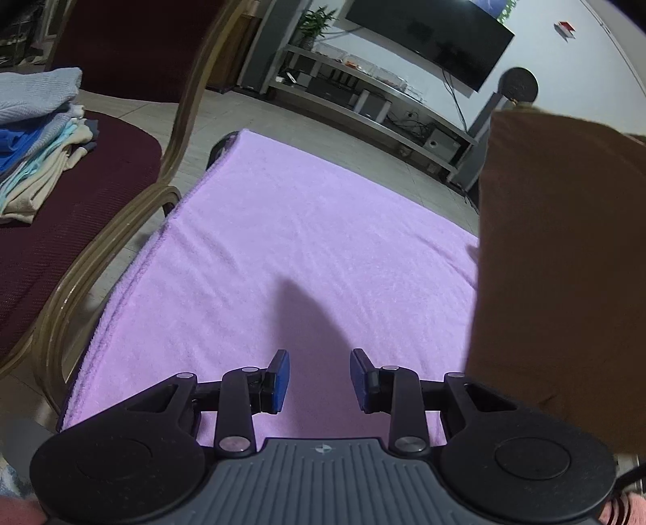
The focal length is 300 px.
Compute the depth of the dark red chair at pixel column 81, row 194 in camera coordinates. 207 mm
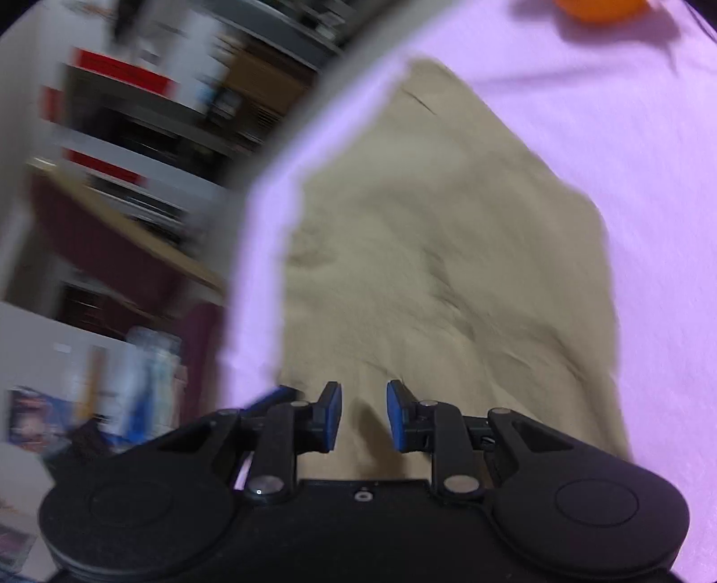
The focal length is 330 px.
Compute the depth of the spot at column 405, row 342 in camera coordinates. 217 mm
